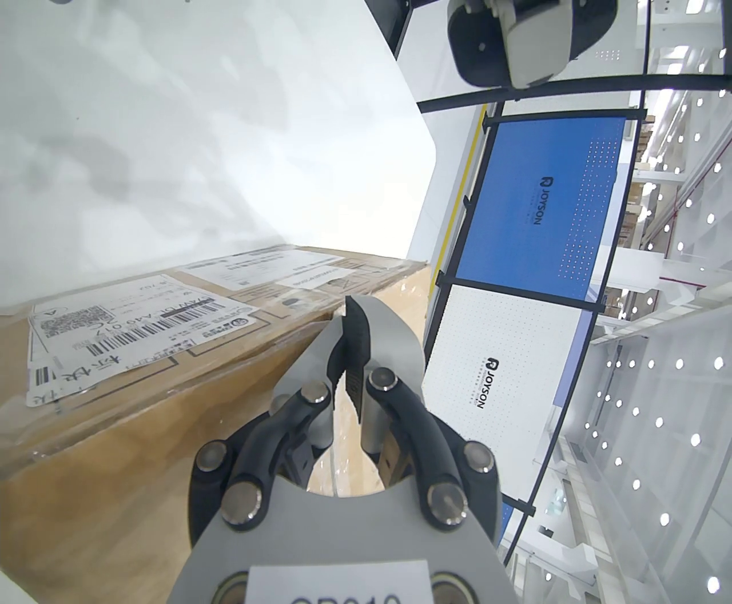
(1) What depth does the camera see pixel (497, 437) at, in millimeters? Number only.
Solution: 2068
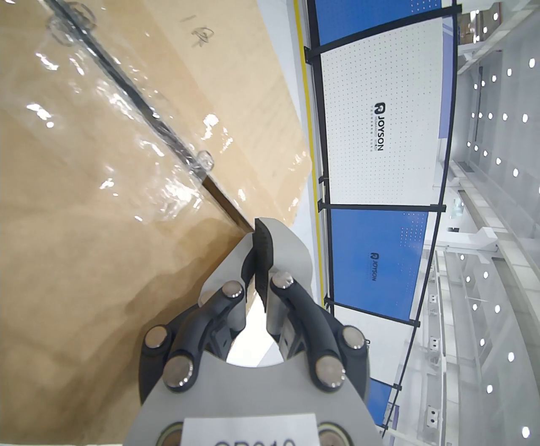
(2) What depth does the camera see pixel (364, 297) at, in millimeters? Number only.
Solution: 2690
